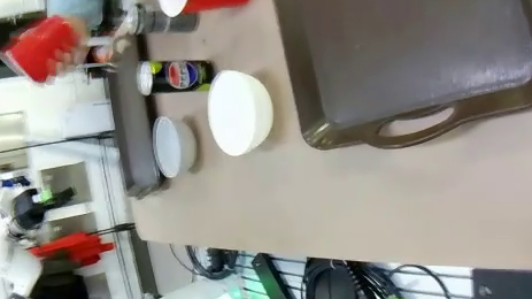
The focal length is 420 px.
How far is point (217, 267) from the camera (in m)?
1.002
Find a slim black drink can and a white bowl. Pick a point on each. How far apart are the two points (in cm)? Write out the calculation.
Slim black drink can: pixel (169, 76), depth: about 59.9 cm
White bowl: pixel (240, 105), depth: about 53.4 cm
Gap in the image plane: about 12.7 cm
Depth gap = 59.9 - 53.4 = 6.5 cm
Total distance = sqrt(gap in the image plane^2 + depth gap^2) = sqrt(12.7^2 + 6.5^2) = 14.3 cm
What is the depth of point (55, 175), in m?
3.526
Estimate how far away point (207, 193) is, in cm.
74.5
